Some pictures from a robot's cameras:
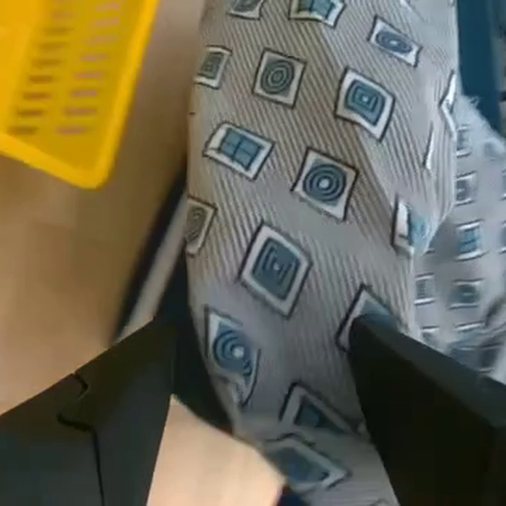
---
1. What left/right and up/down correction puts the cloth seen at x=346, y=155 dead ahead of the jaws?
Translate 1.9 cm right and 4.0 cm up.
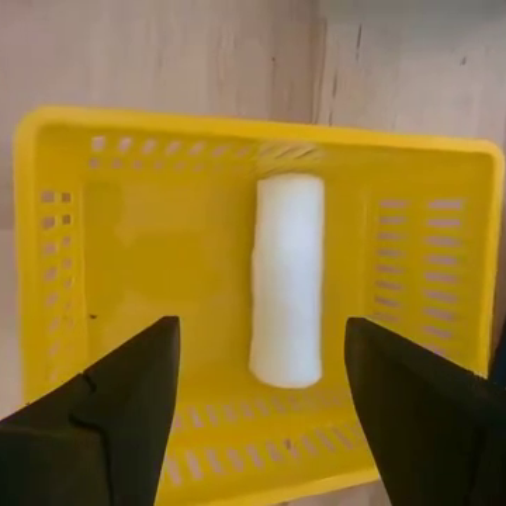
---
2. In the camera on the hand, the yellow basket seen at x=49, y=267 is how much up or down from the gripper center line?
Go 1.1 cm up.
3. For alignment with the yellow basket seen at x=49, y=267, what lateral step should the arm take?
It comes to 5.7 cm left.
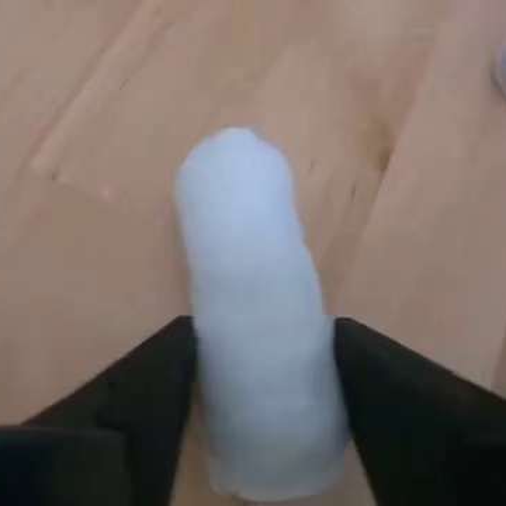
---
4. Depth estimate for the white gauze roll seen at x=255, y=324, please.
About 9.7 cm.
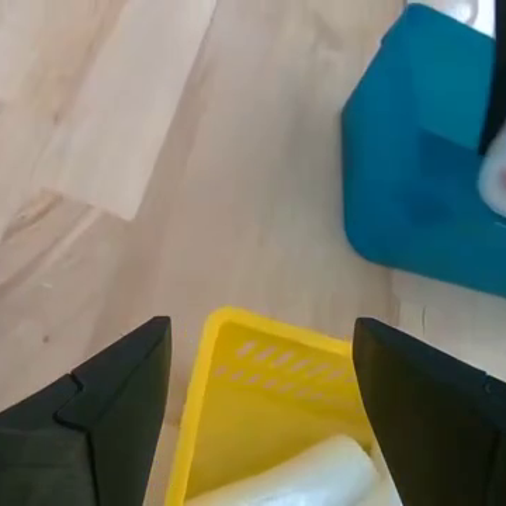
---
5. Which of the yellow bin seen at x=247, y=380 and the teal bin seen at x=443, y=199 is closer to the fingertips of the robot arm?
the yellow bin
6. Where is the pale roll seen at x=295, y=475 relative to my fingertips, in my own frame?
That's 1.3 cm right, 7.3 cm down and 2.7 cm forward.
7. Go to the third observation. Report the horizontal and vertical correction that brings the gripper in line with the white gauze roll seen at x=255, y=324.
About 0.5 cm left and 0.8 cm up.
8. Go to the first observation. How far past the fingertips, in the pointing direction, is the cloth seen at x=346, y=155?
Estimated 1.9 cm.
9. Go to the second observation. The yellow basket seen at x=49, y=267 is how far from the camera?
Its depth is about 11.8 cm.
